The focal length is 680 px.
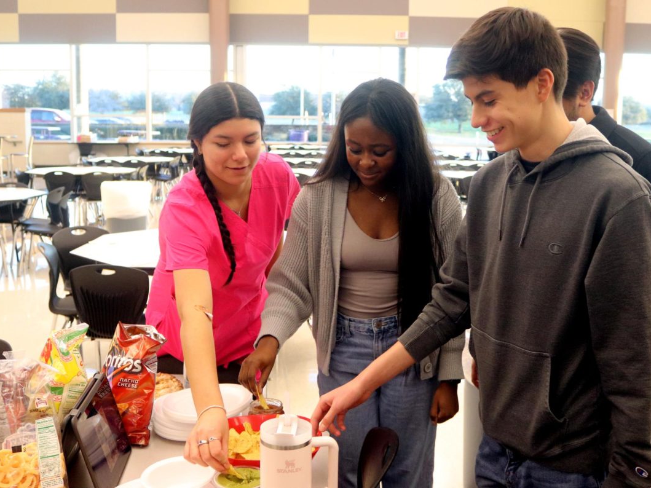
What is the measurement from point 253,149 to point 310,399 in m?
2.23

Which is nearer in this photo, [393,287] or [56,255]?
[393,287]

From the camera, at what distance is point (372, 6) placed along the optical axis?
550 inches

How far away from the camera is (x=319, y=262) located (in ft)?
5.51

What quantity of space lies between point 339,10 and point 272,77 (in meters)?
2.03

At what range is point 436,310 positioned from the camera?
142 centimetres

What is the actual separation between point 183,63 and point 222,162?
13.8 metres

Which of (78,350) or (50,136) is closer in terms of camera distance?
(78,350)

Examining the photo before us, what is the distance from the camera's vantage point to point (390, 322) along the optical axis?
1659 mm

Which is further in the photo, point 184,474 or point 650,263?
point 184,474

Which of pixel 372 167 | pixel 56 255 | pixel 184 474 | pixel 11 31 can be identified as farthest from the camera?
pixel 11 31

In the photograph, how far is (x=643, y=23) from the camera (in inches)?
544

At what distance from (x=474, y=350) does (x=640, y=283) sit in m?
0.39

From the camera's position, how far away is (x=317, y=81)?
14812 mm

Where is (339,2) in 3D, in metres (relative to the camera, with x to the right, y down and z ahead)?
(0.28, -4.98, 13.98)

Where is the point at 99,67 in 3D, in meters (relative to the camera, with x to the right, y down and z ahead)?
(-4.91, -3.85, 14.74)

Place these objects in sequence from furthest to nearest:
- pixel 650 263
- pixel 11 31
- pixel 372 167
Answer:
pixel 11 31
pixel 372 167
pixel 650 263

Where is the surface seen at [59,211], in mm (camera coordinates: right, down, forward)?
(-2603, -322, 6632)

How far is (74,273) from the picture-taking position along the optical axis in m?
3.15

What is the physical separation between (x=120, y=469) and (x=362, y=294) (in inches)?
26.7

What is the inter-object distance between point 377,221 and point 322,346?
344 mm

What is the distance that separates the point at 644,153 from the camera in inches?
70.0

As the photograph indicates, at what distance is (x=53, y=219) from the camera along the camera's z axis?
6.69 m
